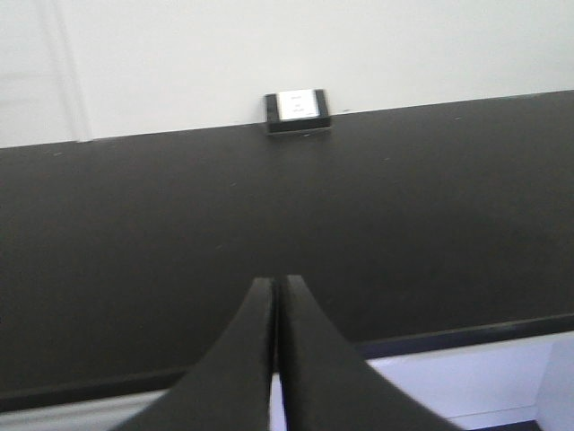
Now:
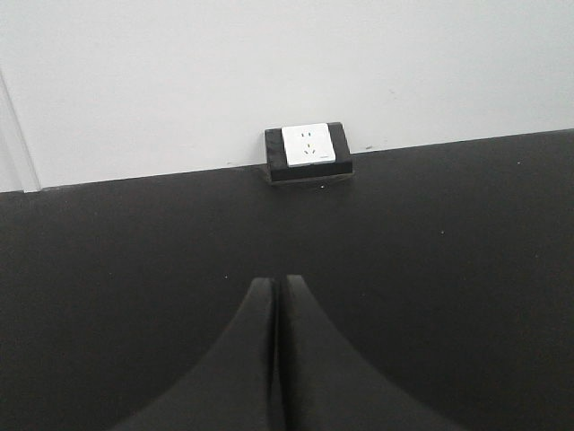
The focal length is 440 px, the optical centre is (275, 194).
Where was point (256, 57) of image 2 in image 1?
[258, 37]
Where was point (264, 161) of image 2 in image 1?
[263, 119]
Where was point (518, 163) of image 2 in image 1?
[459, 119]
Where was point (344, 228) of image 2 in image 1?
[319, 158]
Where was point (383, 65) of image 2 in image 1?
[356, 43]
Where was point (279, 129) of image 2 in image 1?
[275, 94]
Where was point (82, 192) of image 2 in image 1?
[124, 141]
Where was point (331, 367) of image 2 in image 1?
on the gripper
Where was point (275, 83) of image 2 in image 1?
[272, 57]
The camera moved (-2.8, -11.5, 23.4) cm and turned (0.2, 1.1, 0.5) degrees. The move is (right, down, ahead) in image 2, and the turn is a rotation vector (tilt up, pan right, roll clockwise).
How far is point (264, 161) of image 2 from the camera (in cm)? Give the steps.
Same point in image 1: (263, 119)
Lens distortion: small
Corrected for the turn = (263, 119) rotated by (-0.2, -1.1, -0.5) degrees = (254, 121)
Disparity in y = 121 - 161 = -40 px
Pixels from centre = 121 - 194 = -73 px
Depth = (focal length × move down - pixels from centre × move ahead) / disparity = (440 × (-11.5) - (-73) × 23.4) / (-40) = (-5060 - (-1708.2)) / (-40) = -3351.8 / (-40) = 83.8 cm
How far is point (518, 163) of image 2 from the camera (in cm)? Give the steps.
Same point in image 1: (459, 119)
Lens distortion: small
Corrected for the turn = (459, 119) rotated by (-0.2, -1.1, -0.5) degrees = (448, 120)
Disparity in x = 448 - 518 = -70 px
Pixels from centre = 448 - 275 = 173 px
Depth = (focal length × move right - pixels from centre × move ahead) / disparity = (440 × (-2.8) - 173 × 23.4) / (-70) = (-1232 - 4048.2) / (-70) = -5280.2 / (-70) = 75.4 cm
